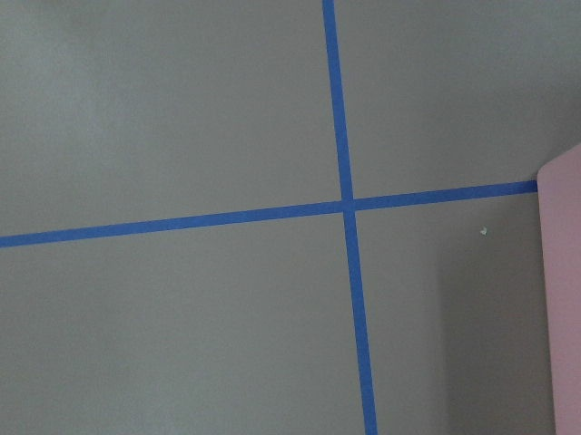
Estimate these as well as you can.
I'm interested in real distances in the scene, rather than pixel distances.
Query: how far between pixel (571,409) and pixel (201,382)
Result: 28.3 cm
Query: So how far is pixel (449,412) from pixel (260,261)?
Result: 19.7 cm
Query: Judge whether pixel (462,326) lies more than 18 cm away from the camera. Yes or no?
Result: yes
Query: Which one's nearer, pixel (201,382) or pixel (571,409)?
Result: pixel (571,409)
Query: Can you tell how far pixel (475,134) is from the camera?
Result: 35.2 cm
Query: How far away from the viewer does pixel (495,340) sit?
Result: 34.1 cm
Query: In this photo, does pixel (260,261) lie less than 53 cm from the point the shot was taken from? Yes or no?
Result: yes
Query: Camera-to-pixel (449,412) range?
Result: 34.1 cm
